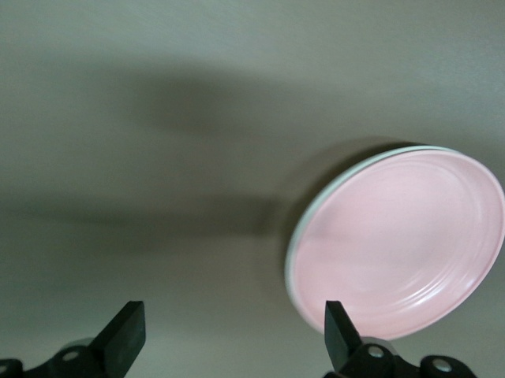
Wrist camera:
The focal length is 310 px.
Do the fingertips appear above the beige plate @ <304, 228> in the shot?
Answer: No.
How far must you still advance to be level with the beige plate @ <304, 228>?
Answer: Around 8.7 centimeters to go.
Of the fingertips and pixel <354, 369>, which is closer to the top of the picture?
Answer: The fingertips are nearer the top of the picture than pixel <354, 369>.
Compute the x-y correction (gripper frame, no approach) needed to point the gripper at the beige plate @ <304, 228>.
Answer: Move 5.0 centimeters to the right and 2.5 centimeters up.
